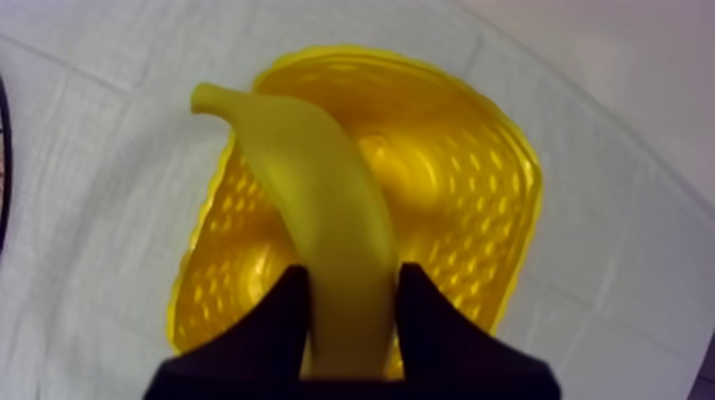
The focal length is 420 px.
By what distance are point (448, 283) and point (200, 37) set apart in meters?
0.262

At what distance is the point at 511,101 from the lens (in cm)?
33.7

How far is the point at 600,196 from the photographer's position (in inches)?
14.13

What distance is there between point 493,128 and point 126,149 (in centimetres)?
26.1

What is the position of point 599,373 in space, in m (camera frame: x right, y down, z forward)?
(0.248, 0.186, 0.367)

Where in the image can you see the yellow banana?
(319, 203)

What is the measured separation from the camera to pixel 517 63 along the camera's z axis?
1.107 ft

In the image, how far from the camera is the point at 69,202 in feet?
0.863

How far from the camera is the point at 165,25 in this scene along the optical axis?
276 mm

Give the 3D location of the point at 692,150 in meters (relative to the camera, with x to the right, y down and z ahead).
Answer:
(0.354, -0.056, 0.350)

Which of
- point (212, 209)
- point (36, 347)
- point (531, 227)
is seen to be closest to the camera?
point (212, 209)

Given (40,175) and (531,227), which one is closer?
(531,227)

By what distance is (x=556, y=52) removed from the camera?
0.340 meters

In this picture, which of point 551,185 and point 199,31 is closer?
point 199,31

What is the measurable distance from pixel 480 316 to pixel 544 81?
226mm

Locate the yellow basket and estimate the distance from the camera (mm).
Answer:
(469, 192), 286 mm

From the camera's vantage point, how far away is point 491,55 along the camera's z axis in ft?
1.087

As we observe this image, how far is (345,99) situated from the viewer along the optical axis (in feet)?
0.797

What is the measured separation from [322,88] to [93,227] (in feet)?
0.688
